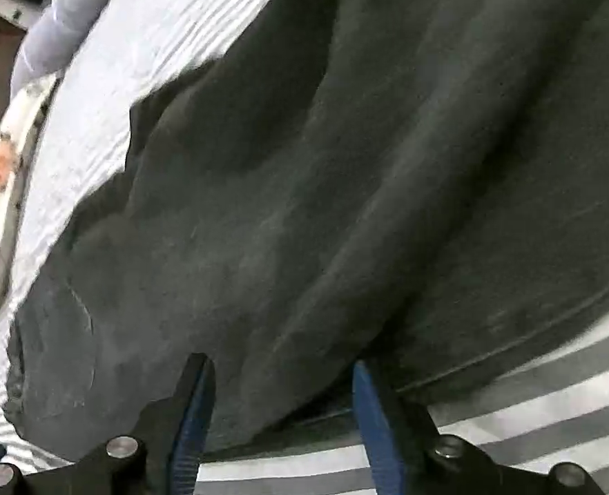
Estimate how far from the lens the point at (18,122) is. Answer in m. about 0.819m
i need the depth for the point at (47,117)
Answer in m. about 0.869m
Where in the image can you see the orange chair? no orange chair in this image
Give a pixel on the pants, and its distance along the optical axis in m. (456,120), 0.124m
